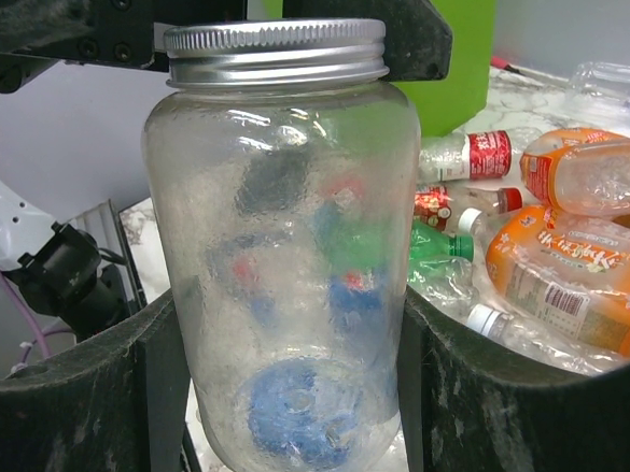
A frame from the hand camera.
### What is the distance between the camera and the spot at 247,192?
Roughly 0.087 meters.

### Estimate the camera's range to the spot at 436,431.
It's 0.088 meters away.

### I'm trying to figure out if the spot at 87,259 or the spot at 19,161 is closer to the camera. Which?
Should be the spot at 87,259.

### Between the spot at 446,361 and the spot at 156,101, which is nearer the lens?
Should be the spot at 446,361.

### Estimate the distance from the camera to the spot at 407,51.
0.113 meters from the camera.

